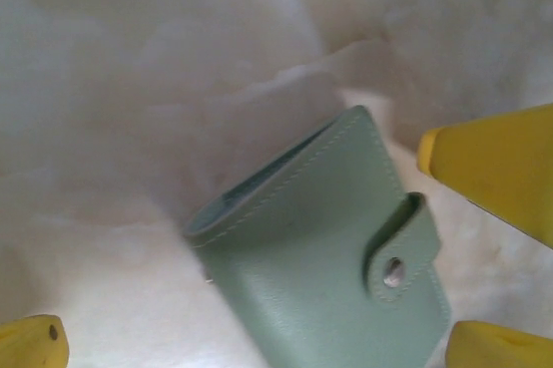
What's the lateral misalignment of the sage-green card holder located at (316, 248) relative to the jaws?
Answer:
right by 18 millimetres
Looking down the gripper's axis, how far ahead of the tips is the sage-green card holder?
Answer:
31 millimetres
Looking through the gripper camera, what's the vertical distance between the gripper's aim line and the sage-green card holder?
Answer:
up by 5 millimetres
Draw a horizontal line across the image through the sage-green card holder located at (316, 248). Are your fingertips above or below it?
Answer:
below
